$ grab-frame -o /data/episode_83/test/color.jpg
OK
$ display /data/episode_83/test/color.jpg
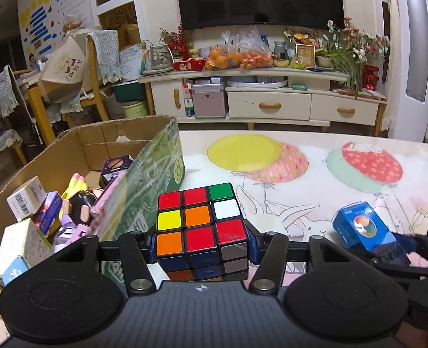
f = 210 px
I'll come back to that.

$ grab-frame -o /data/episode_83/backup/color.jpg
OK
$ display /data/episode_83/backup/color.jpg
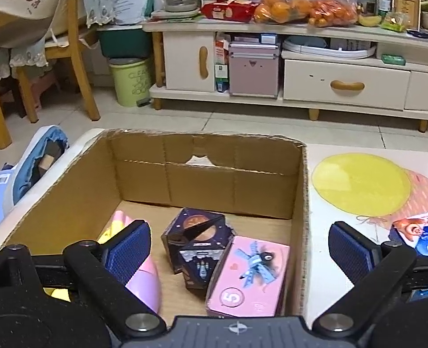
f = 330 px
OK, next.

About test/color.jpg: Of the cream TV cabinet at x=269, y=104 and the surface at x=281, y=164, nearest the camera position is the surface at x=281, y=164.
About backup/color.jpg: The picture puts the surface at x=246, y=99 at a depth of 1369 millimetres.
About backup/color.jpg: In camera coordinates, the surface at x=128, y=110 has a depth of 1558 millimetres.
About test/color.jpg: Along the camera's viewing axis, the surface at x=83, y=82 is 1099 millimetres out.
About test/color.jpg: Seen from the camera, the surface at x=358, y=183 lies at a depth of 308 millimetres.
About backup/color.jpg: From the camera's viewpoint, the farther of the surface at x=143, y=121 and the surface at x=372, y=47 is the surface at x=143, y=121.
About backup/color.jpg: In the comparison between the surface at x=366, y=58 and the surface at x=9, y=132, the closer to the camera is the surface at x=366, y=58.
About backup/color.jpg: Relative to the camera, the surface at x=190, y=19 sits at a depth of 1306 millimetres.
